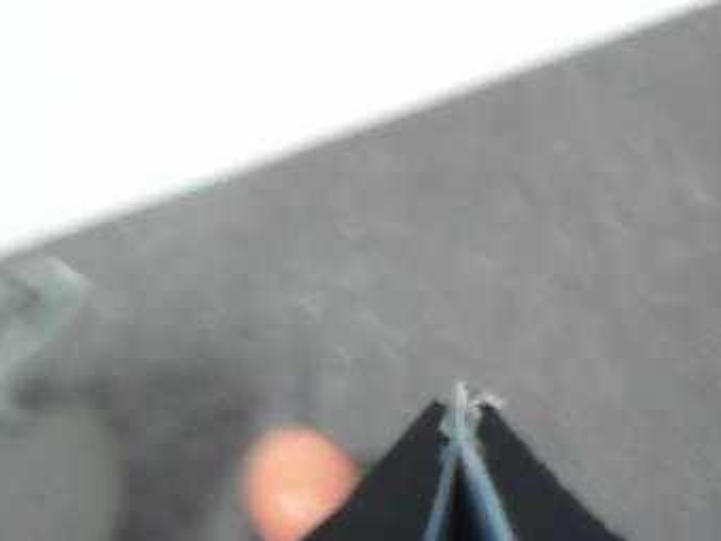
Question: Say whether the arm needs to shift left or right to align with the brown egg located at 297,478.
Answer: left

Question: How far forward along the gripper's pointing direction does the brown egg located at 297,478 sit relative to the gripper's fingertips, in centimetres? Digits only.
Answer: 19.0

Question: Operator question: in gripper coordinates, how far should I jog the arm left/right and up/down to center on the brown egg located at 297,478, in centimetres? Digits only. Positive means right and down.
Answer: [-6.4, 14.5]

